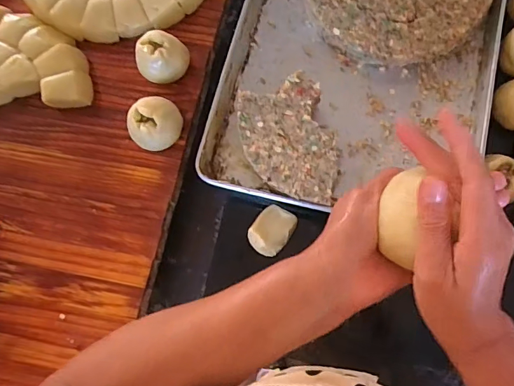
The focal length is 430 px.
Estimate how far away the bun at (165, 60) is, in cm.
64.6
